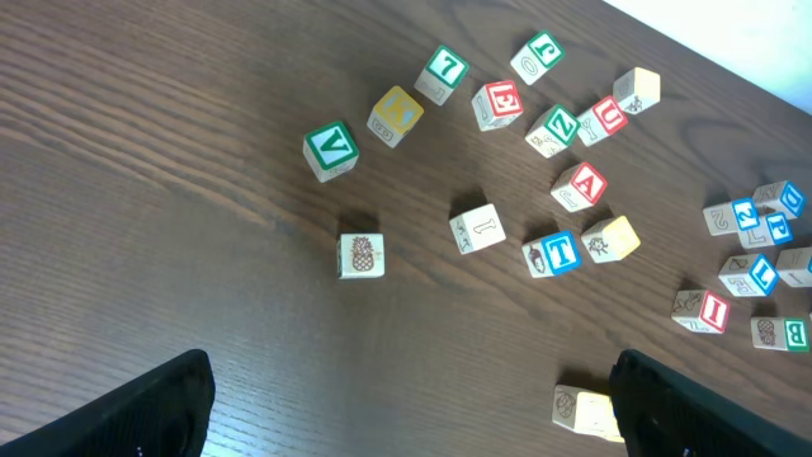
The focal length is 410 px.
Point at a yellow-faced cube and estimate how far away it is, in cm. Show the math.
Pixel: (396, 114)
Endpoints: (377, 134), (411, 97)
Size in the image = sqrt((411 - 377)^2 + (134 - 97)^2) = 50 px
Actual size: about 3.9 cm
Distance = focal length * actual size / size in the image = 410 * 3.9 / 50 = 32.0 cm
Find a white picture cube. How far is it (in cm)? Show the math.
Pixel: (477, 230)
Endpoints: (454, 237), (499, 220)
Size in the image = sqrt((499 - 454)^2 + (237 - 220)^2) = 48 px
Actual size: about 3.8 cm
Distance = focal length * actual size / size in the image = 410 * 3.8 / 48 = 32.5 cm
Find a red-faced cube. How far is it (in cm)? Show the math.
Pixel: (579, 188)
Endpoints: (563, 206), (596, 168)
Size in the image = sqrt((596 - 563)^2 + (206 - 168)^2) = 50 px
Actual size: about 4.2 cm
Distance = focal length * actual size / size in the image = 410 * 4.2 / 50 = 34.4 cm
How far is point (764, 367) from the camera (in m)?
0.414
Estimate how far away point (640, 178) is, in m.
0.412
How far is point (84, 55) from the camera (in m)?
0.292
